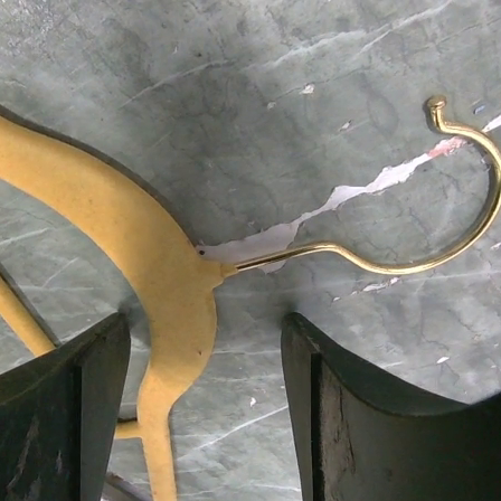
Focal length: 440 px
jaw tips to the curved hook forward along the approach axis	0.5 inches
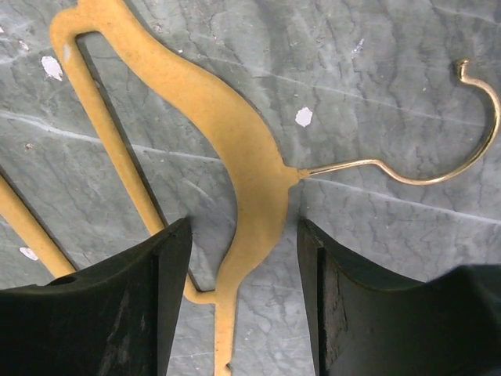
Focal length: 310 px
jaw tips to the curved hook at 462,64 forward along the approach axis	0.8 inches
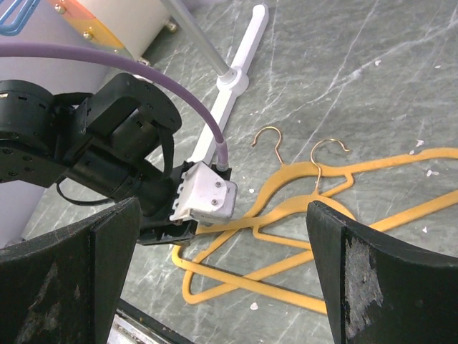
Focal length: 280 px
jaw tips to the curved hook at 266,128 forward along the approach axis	10.5 inches
